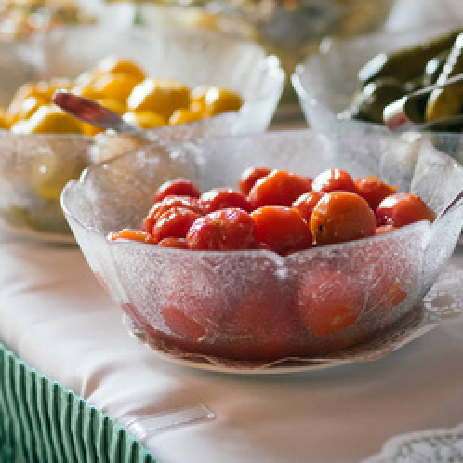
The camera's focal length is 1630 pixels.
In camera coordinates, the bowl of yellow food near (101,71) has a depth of 1.20 m.
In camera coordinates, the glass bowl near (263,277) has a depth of 0.83 m.
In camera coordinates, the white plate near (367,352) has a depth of 0.86 m.
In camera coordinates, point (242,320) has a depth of 0.84 m.
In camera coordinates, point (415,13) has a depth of 1.53 m.
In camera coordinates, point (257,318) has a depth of 0.84 m.
